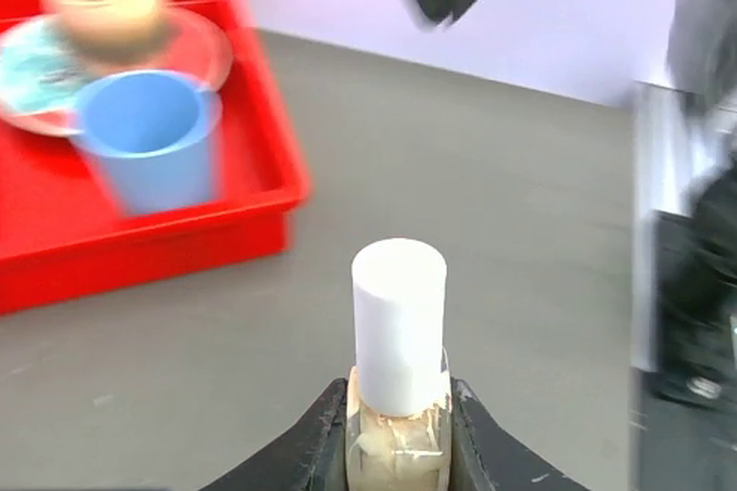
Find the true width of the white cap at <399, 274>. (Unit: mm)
15 mm
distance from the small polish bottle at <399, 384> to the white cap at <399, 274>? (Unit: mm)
21 mm
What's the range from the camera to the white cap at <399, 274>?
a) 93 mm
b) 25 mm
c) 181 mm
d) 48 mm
a
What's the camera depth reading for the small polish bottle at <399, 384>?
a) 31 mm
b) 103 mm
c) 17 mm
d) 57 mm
b
